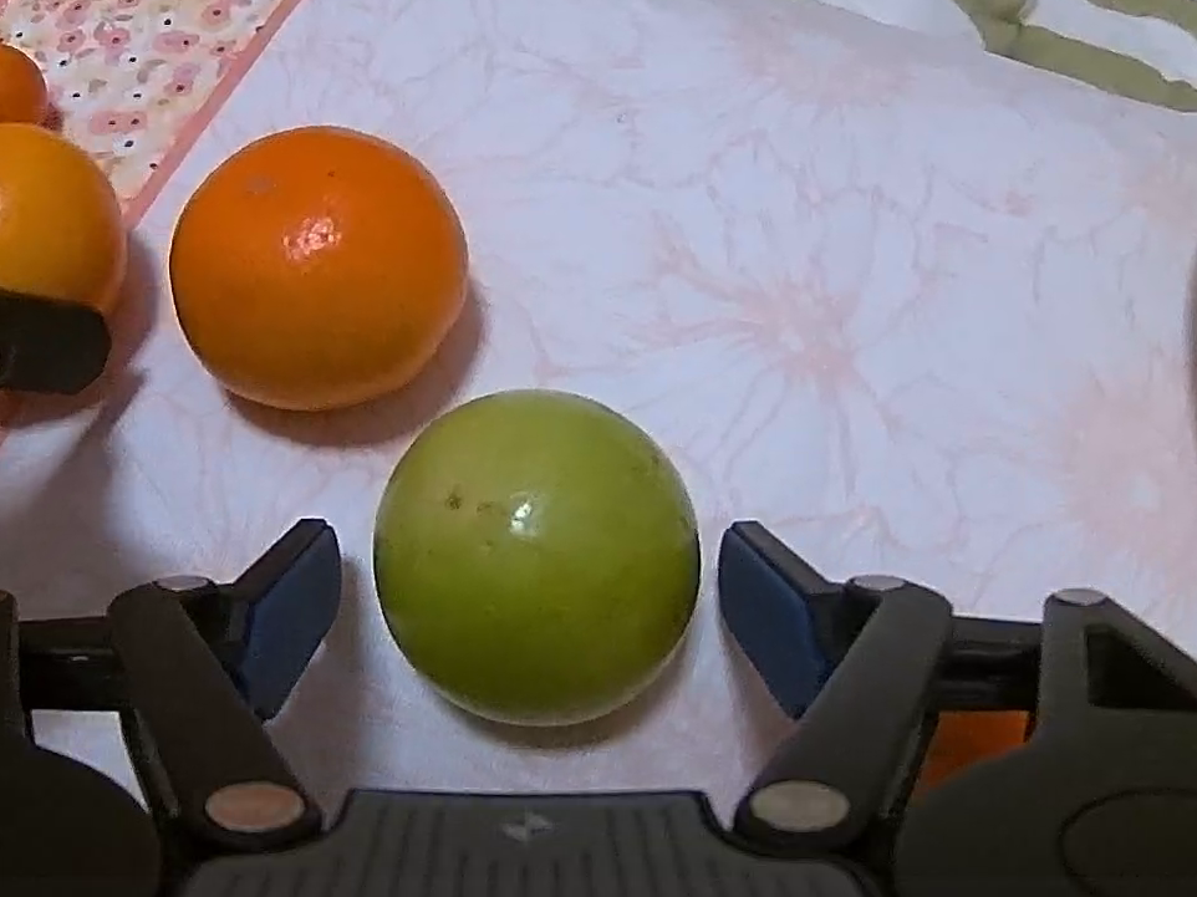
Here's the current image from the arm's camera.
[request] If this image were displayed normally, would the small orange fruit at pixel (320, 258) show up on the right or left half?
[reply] Left
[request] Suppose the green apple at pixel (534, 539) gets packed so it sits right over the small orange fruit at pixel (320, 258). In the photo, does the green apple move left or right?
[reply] Left
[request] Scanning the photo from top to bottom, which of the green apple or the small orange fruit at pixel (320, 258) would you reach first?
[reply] The small orange fruit
